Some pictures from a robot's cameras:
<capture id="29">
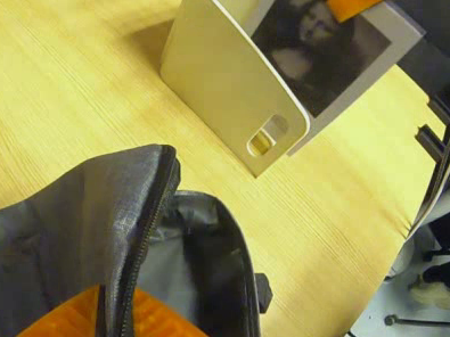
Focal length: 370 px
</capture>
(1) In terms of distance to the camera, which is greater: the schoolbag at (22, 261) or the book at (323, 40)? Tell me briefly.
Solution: The book, I'd say.
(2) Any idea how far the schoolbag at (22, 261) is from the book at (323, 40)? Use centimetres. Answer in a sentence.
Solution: I get 40.4 centimeters.
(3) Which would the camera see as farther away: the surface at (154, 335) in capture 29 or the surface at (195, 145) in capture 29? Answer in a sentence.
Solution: The surface at (195, 145) in capture 29 is further.
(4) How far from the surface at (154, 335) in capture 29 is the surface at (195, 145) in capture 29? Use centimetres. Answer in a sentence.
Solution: That's roughly 38.3 centimeters.
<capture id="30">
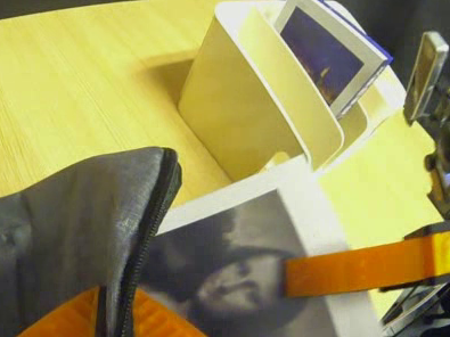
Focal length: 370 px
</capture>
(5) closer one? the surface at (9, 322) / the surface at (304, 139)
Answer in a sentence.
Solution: The surface at (9, 322) sits closer.
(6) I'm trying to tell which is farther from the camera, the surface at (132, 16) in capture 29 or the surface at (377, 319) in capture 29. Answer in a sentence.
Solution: I'd go with the surface at (377, 319) in capture 29.
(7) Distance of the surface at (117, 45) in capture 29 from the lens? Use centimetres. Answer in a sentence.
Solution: I'd estimate 49.9 centimeters.
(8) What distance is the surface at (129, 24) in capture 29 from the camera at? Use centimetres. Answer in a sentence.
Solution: It's 53.1 centimeters away.
